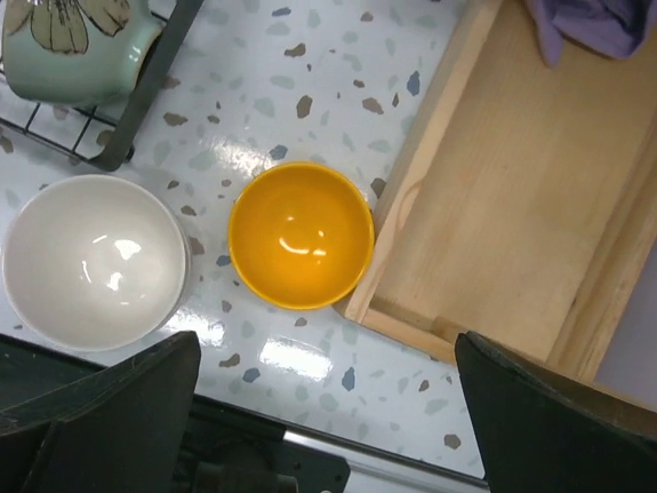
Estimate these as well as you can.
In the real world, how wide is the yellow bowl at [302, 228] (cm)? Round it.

Roughly 11 centimeters

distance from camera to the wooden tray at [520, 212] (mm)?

Roughly 426 millimeters

